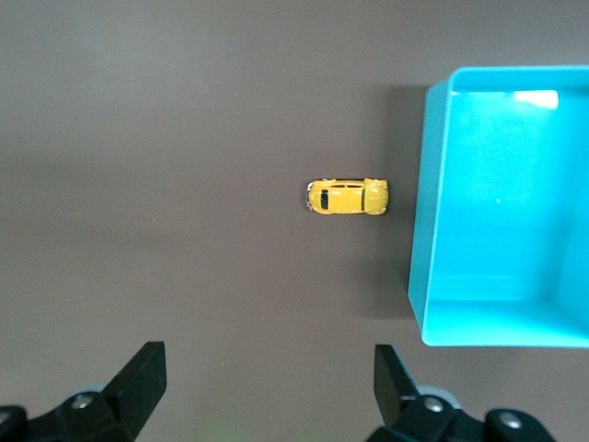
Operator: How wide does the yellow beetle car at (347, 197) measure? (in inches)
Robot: 2 in
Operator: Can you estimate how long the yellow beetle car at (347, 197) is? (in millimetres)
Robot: 108 mm
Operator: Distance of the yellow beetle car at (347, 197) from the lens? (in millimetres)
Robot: 459 mm
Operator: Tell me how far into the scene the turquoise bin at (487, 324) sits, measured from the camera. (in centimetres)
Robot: 47 cm
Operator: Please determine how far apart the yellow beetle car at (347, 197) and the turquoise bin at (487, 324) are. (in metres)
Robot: 0.25 m
